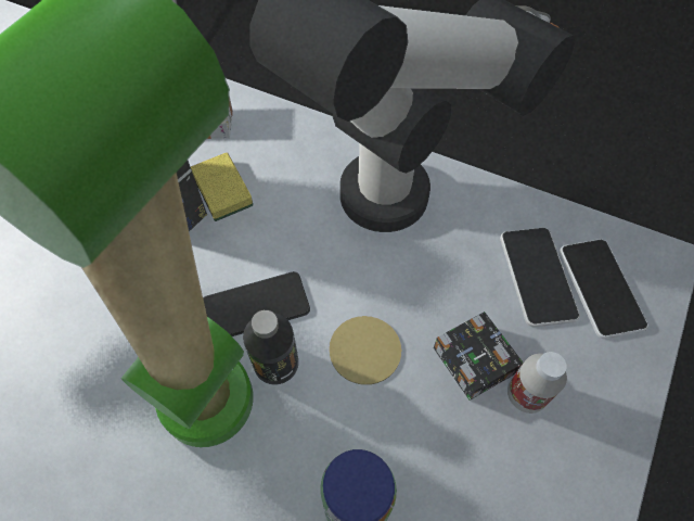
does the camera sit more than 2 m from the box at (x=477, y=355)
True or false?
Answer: false
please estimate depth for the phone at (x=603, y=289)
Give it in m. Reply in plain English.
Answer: Seen from the camera, the phone at (x=603, y=289) lies at a depth of 0.848 m.
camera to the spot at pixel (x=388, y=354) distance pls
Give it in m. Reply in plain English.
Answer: Looking through the camera, the spot at pixel (x=388, y=354) is about 0.803 m away.
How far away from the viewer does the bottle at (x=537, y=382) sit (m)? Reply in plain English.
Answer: The camera is separated from the bottle at (x=537, y=382) by 0.701 m.
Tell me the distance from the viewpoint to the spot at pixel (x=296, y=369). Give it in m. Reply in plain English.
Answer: Looking through the camera, the spot at pixel (x=296, y=369) is about 0.791 m away.
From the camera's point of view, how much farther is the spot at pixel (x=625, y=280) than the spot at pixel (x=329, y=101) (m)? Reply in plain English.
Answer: Relative to the spot at pixel (x=329, y=101), the spot at pixel (x=625, y=280) is further back by 0.308 m.
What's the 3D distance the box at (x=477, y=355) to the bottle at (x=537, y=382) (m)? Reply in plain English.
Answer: The estimated distance from the bottle at (x=537, y=382) to the box at (x=477, y=355) is 0.087 m.
